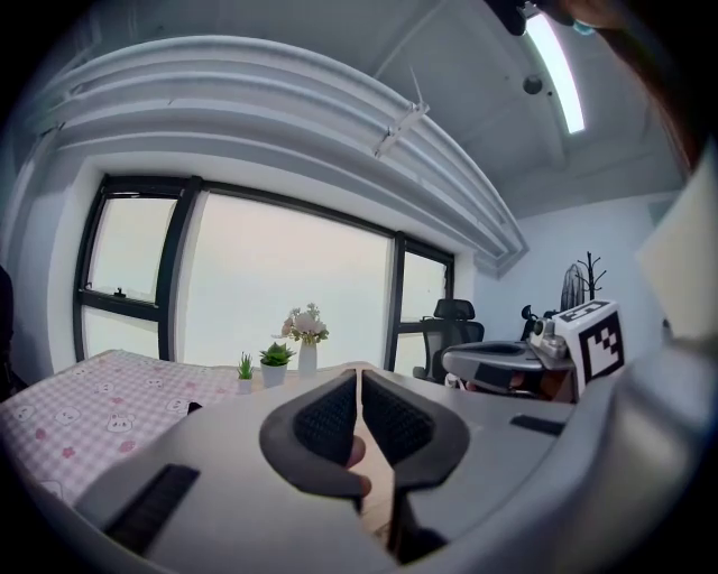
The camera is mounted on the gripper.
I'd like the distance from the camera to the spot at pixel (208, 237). Depth: 89.6 cm.
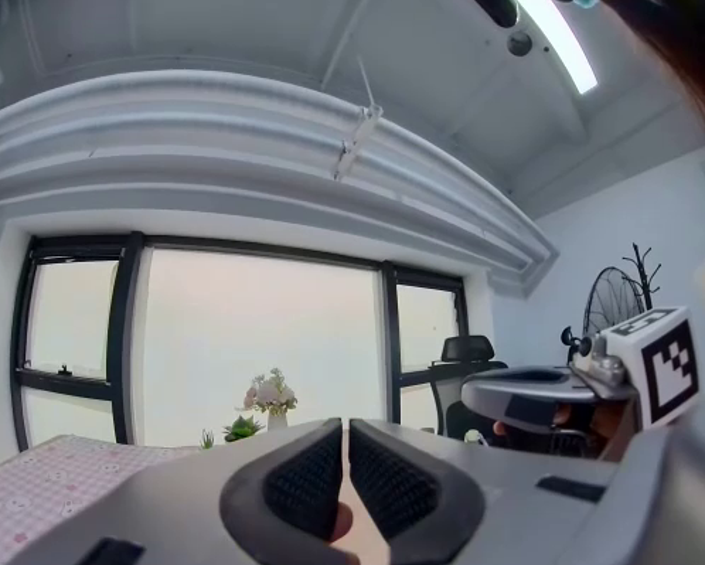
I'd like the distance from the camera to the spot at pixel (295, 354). Depth: 124.7 cm.
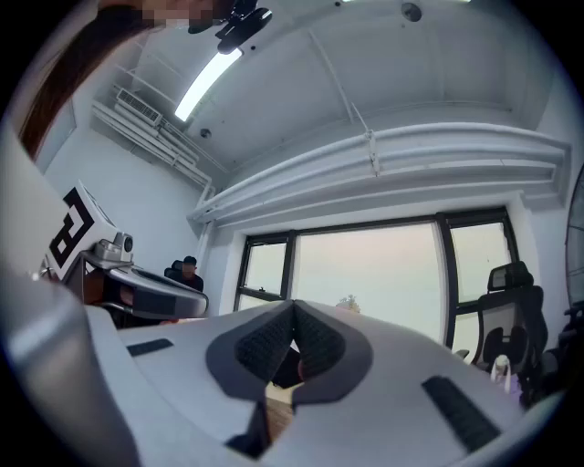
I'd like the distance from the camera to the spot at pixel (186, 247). Depth: 220.6 cm.
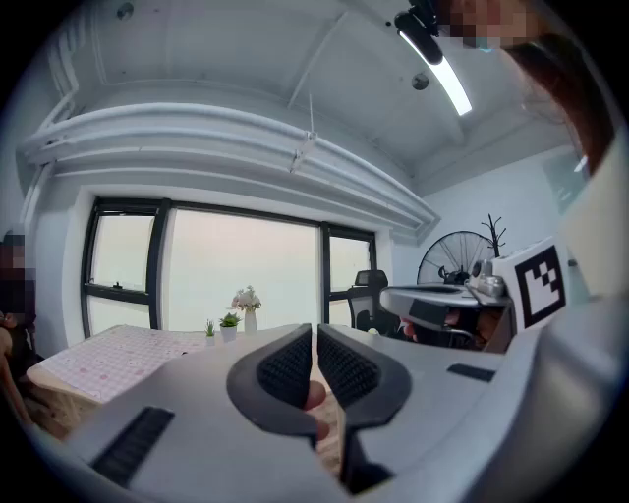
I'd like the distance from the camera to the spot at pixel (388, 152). Depth: 230.5 cm.
